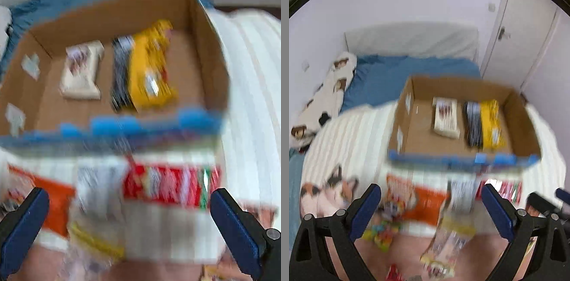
Question: depth of the red wrapper located at (169,184)
(in centimetres) A rough figure will do.
Answer: Roughly 29 centimetres.

Question: Work out how much farther point (75,43) lies from the camera than point (5,139) does. (in centimetres) A rough figure will do.
Answer: Roughly 14 centimetres.

Question: depth from camera for point (40,84)
(in centimetres) A rough figure will do.
Answer: Roughly 40 centimetres.

